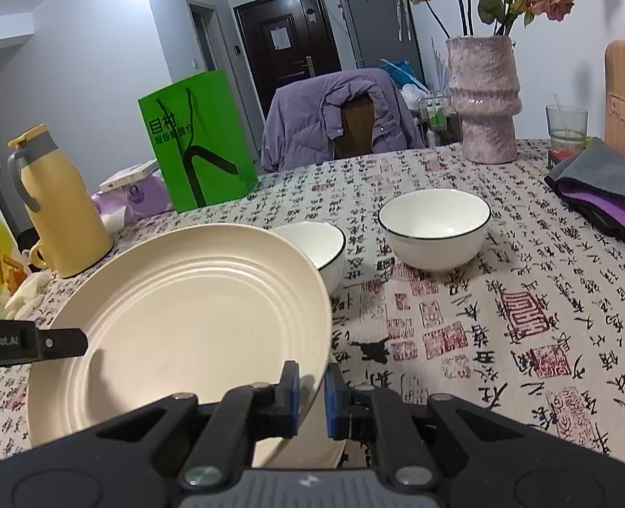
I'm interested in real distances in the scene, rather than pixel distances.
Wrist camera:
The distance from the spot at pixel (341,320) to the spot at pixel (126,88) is 3260 millimetres.
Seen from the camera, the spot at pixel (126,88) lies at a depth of 2653 millimetres.
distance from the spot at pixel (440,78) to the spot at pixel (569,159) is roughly 2087 millimetres
